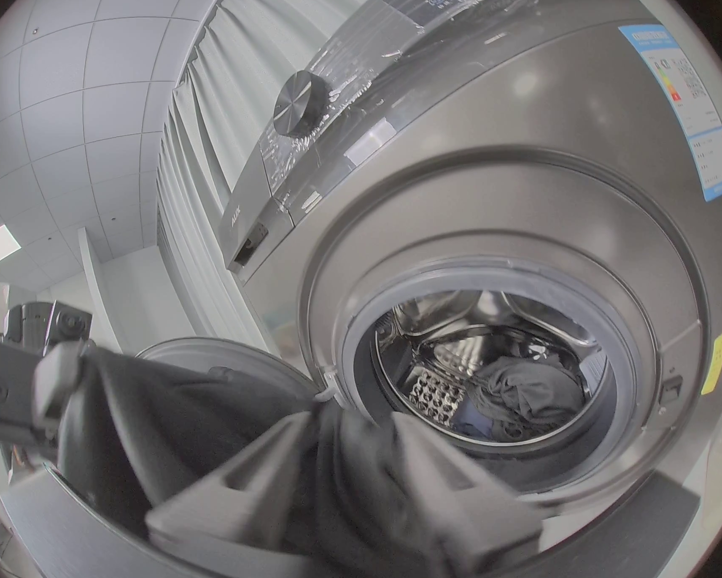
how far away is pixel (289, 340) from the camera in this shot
33 cm.
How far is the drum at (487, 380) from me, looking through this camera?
36 cm.
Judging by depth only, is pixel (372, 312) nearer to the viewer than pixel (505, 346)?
Yes.
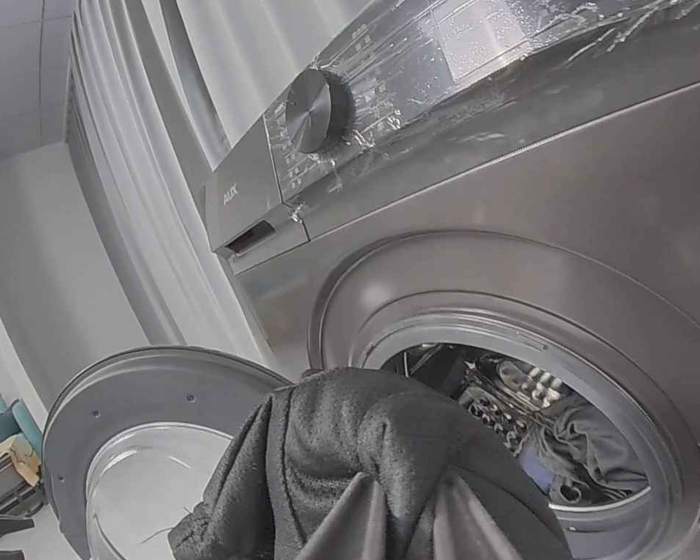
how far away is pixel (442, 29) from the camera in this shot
18 cm.
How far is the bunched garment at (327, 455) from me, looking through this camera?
9 cm.
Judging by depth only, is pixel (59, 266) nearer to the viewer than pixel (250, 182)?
No.
